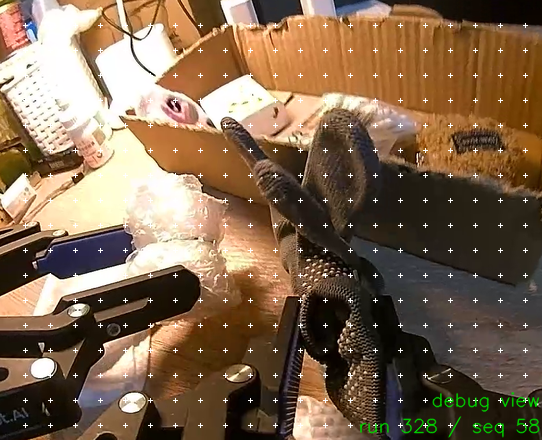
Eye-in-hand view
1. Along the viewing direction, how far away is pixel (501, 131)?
approx. 0.145 m
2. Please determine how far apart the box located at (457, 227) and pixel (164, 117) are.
approx. 0.176 m
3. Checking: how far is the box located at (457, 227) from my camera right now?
approx. 0.118 m
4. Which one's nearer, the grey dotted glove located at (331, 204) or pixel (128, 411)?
pixel (128, 411)
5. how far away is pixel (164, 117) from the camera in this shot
approx. 0.209 m
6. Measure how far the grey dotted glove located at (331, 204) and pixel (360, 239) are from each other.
approx. 0.090 m
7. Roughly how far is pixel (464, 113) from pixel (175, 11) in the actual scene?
approx. 0.348 m
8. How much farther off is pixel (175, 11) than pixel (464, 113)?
approx. 0.168 m
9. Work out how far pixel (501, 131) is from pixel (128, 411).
approx. 0.187 m
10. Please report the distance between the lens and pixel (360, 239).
approx. 0.176 m
